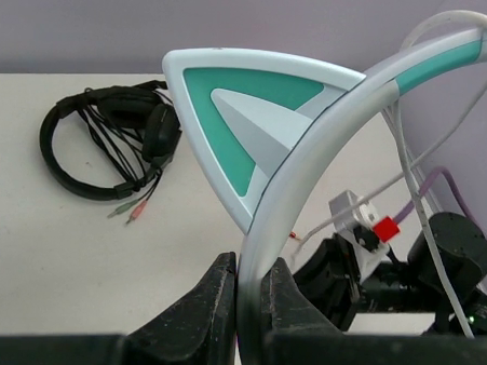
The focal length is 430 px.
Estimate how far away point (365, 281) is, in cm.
42.5
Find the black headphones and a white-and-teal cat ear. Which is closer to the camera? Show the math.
Black headphones: pixel (134, 116), depth ≈ 61.0 cm
White-and-teal cat ear: pixel (247, 105), depth ≈ 11.5 cm
Comparison: 11.5 < 61.0
Closer: white-and-teal cat ear
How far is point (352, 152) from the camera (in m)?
0.81
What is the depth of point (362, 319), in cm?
65.2
